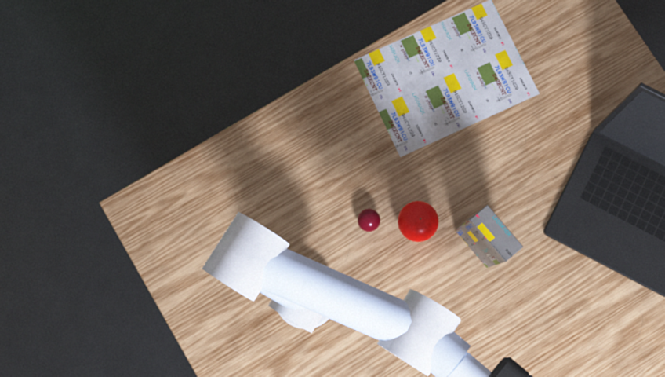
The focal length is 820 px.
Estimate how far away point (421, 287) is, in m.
1.53
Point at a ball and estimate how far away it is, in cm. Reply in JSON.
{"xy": [368, 220], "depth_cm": 150.5}
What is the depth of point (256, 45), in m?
2.42
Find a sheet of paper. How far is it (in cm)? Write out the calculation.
Location: (445, 78)
Edge pixels: (377, 108), (514, 46)
Span in the image = √((514 - 377)² + (108 - 46)²) = 150 px
True span ≈ 29.5 cm
Distance from the camera = focal length · true span / span in the image = 820 · 29.5 / 150 = 161.3 cm
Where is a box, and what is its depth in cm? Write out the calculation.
Location: (488, 237)
Edge pixels: (470, 216), (507, 259)
Span in the image = √((507 - 470)² + (259 - 216)²) = 57 px
True span ≈ 9.3 cm
Distance from the camera = focal length · true span / span in the image = 820 · 9.3 / 57 = 133.8 cm
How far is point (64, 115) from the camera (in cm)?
238.1
